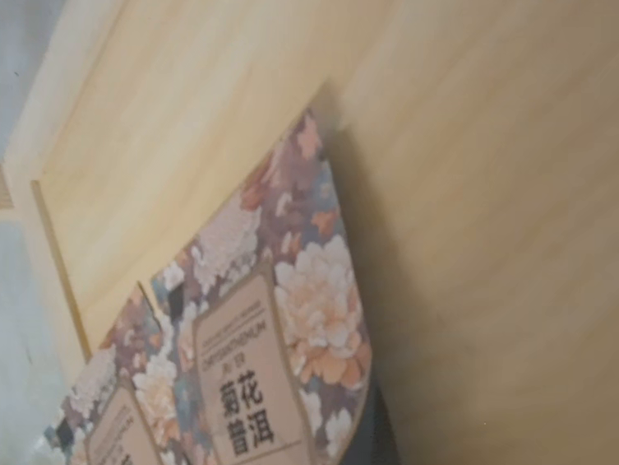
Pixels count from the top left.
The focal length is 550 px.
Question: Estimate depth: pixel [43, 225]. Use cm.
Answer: 21.2 centimetres

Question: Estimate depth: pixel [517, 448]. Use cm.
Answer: 8.5 centimetres

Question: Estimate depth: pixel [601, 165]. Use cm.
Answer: 7.3 centimetres

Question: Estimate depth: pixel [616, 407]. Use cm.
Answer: 7.3 centimetres

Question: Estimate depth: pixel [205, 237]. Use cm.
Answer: 13.0 centimetres

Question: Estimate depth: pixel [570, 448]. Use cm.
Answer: 7.9 centimetres

